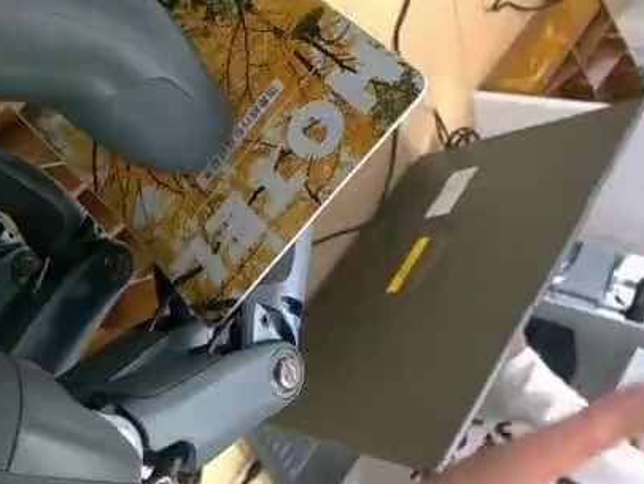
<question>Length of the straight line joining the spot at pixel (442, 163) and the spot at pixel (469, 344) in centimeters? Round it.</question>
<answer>24 centimeters</answer>
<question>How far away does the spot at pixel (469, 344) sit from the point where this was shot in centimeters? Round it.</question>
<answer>47 centimeters</answer>
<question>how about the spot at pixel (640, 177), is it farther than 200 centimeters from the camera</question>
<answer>No</answer>
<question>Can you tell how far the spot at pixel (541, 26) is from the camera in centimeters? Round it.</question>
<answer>80 centimeters</answer>
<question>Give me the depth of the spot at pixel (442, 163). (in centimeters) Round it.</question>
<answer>67 centimeters</answer>
